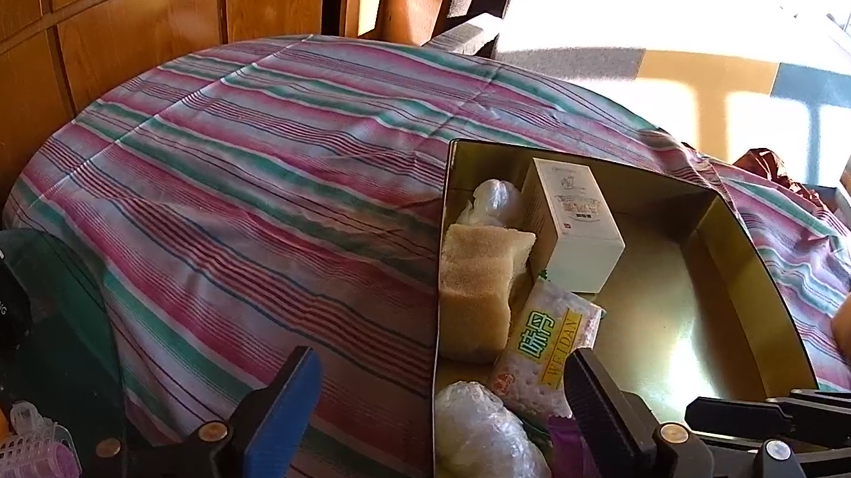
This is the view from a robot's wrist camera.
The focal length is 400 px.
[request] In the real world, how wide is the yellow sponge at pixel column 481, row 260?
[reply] roughly 37 mm
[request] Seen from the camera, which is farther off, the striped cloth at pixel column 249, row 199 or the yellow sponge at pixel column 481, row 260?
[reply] the striped cloth
